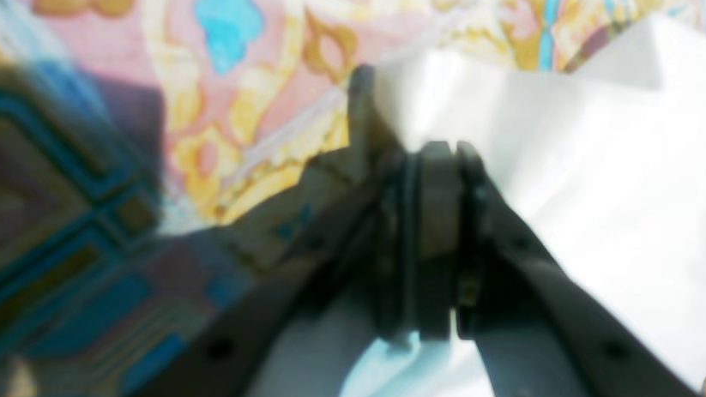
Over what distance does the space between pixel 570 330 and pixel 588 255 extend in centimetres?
8.9

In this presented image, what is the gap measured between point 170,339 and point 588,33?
0.138m

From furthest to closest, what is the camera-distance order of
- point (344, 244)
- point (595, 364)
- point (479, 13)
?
point (479, 13), point (344, 244), point (595, 364)

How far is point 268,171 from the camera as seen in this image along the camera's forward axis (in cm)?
10.7

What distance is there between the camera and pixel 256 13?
101mm

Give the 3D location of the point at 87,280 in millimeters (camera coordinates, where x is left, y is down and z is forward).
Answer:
(50, 16, 100)

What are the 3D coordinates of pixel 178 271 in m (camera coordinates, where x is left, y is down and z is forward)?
(0.036, 0.015, 0.105)

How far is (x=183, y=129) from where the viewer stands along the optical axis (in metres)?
0.101

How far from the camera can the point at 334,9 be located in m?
0.106

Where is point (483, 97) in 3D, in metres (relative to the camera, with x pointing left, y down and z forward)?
(-0.034, -0.027, 0.119)

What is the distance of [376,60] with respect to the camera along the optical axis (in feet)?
0.365

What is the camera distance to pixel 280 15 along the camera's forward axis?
103 millimetres

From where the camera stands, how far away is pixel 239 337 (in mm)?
68

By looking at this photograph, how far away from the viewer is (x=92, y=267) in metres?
0.099

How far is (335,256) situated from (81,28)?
6.2 cm

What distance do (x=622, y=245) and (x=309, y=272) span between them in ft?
0.382

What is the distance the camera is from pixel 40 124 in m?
0.093

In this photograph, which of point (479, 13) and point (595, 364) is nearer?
point (595, 364)

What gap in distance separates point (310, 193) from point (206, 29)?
40 millimetres

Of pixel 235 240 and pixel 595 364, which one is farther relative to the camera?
pixel 235 240

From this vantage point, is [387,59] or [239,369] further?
[387,59]

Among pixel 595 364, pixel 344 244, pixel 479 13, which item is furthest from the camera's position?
pixel 479 13

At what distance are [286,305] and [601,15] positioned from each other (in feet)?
0.419
